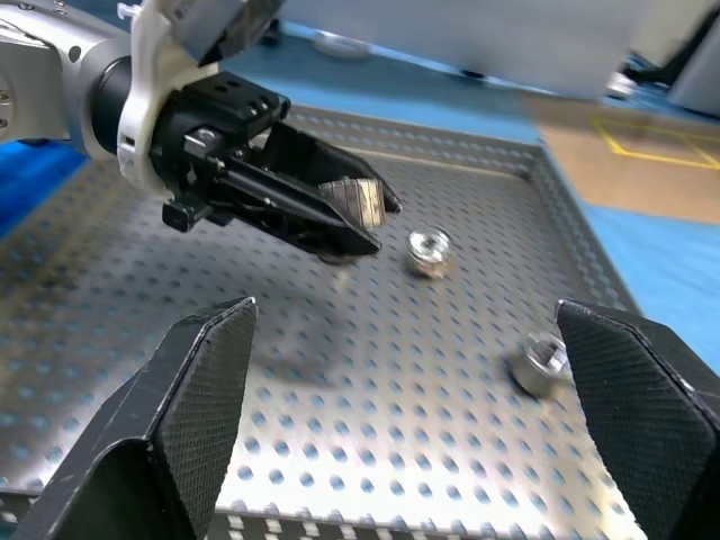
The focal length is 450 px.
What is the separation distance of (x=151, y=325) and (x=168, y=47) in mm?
164

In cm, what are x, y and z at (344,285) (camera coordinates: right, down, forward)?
(-0.6, 1.2, 32.7)

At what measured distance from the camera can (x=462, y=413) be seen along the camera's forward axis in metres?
0.260

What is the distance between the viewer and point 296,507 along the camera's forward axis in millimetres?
206

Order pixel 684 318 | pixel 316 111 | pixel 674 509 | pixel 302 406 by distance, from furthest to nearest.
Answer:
1. pixel 316 111
2. pixel 684 318
3. pixel 302 406
4. pixel 674 509

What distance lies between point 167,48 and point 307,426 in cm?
19.3

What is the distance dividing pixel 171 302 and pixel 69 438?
0.100 metres

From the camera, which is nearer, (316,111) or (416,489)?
(416,489)

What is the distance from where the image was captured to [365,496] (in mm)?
216

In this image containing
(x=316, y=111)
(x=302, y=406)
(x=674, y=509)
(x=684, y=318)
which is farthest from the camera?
(x=316, y=111)

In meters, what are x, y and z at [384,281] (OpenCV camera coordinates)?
(0.024, 0.010, 0.337)

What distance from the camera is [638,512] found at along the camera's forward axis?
0.235ft

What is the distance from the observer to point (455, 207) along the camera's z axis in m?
0.433

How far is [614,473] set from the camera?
0.259 ft

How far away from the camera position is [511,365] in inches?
11.47

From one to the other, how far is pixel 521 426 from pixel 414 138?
329 mm

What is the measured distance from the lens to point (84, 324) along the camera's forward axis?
0.263 meters

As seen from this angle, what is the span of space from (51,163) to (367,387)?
31.3 cm

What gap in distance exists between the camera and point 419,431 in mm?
248

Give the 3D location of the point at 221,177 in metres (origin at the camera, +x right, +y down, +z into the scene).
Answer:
(-0.059, -0.041, 0.195)

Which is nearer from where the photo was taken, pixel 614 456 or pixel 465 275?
pixel 614 456

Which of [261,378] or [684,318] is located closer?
[261,378]

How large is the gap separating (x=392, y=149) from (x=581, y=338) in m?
0.425
